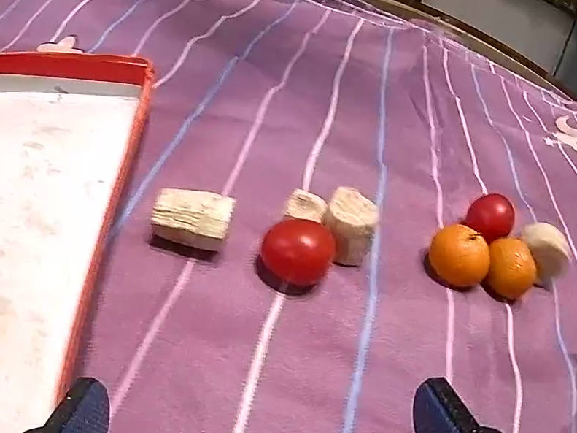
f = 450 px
If I put my fingers on the left side of the pale chunk, from the camera's view, are they between the pale chunk and the red tomato located at x=297, y=250?
no
To find the pale chunk in a copy of this photo rotated 180 degrees, should you look on the right or left?
right
